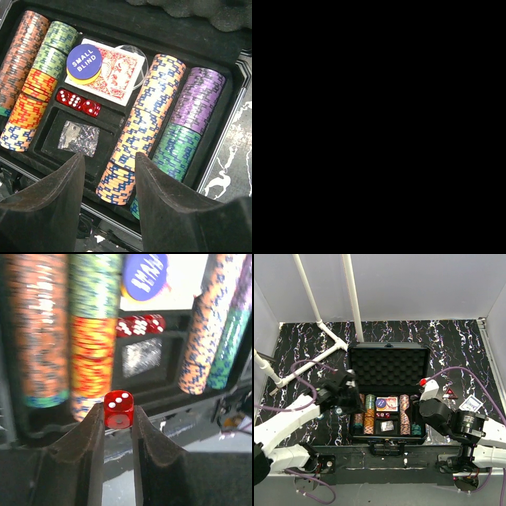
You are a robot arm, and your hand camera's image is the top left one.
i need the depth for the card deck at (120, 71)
approx. 28.4 cm
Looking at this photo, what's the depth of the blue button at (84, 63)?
approx. 28.9 cm
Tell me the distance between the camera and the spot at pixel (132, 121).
approx. 26.0 cm
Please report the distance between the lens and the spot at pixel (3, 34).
approx. 30.3 cm
